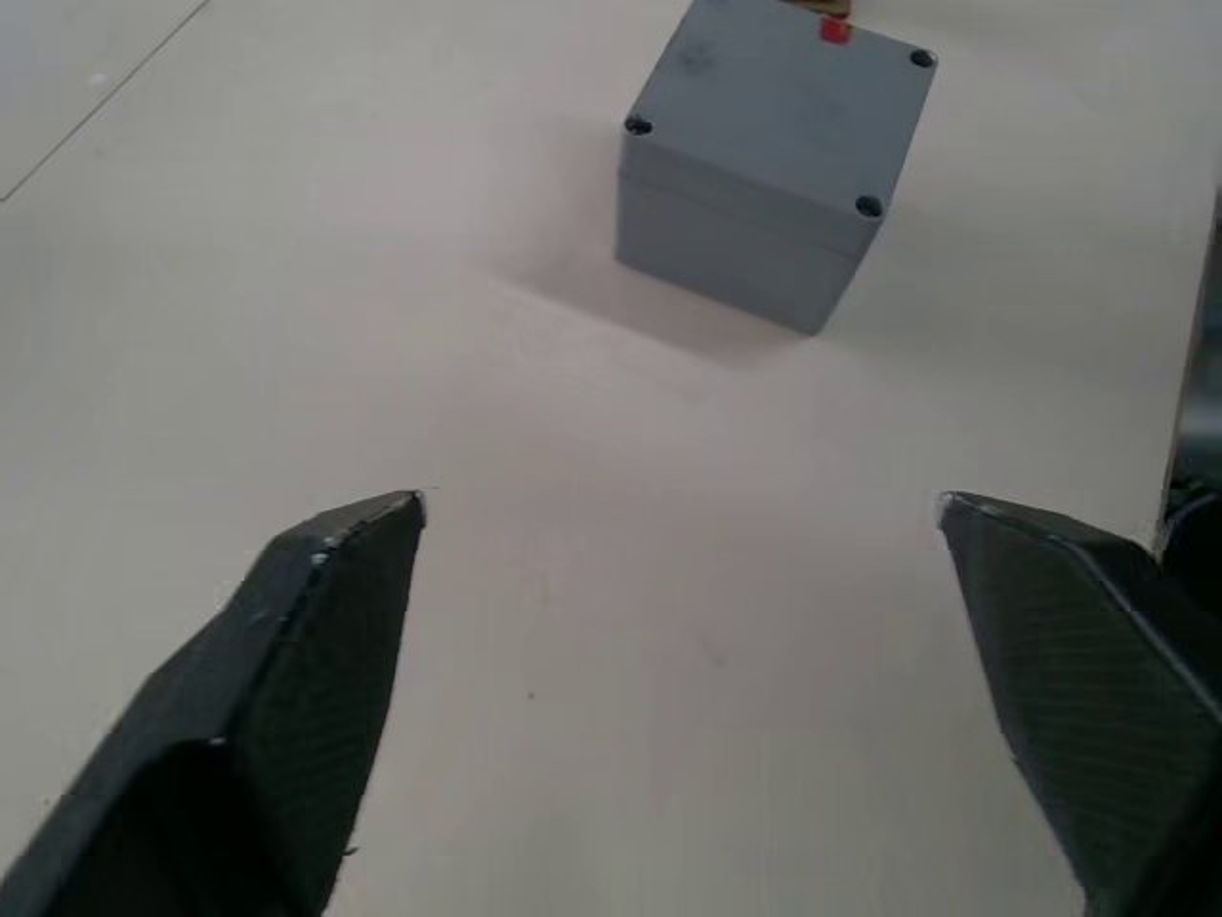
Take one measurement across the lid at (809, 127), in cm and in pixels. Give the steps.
Real size ≈ 7.6 cm
Edges: (652, 73), (903, 160)
Apparent size = √((903 − 652)² + (160 − 73)²) = 266 px
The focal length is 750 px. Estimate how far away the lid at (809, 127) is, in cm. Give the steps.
Depth = focal length × real size / apparent size = 750 × 7.6 / 266 = 21.4 cm
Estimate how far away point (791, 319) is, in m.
0.243
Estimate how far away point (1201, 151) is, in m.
0.289
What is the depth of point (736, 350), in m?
0.244
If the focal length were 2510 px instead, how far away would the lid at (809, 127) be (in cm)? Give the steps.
Depth = focal length × real size / apparent size = 2510 × 7.6 / 266 = 71.7 cm
